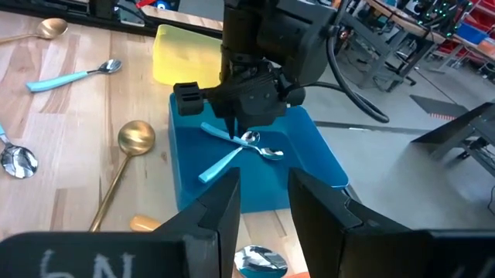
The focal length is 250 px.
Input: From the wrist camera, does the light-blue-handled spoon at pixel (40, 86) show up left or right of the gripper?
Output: Pretty sure it's left.
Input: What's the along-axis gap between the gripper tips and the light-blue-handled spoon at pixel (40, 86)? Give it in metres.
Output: Approximately 0.28 metres.
